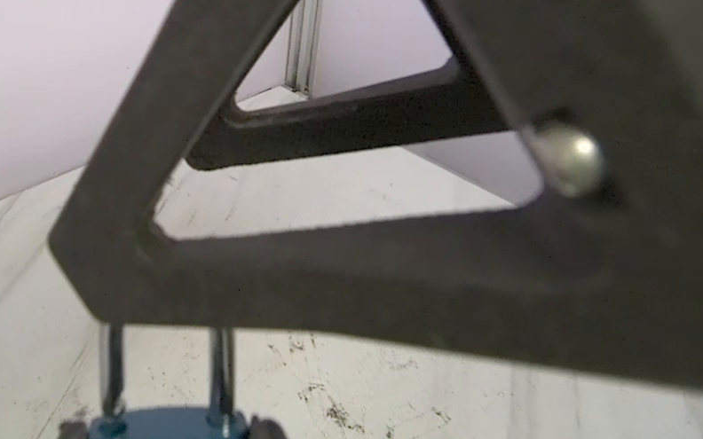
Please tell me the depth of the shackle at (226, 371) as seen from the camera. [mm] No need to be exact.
97
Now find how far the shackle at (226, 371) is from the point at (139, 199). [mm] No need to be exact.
34
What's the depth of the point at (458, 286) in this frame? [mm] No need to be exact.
66
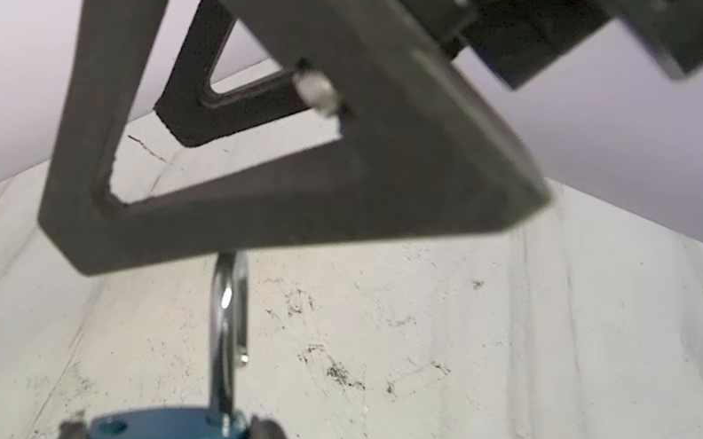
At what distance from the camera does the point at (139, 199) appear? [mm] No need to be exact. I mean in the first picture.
73
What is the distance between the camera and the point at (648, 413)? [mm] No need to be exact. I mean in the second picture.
500
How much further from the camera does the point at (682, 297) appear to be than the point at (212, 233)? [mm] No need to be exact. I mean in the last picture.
500
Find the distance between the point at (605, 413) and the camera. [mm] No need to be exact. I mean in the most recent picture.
493
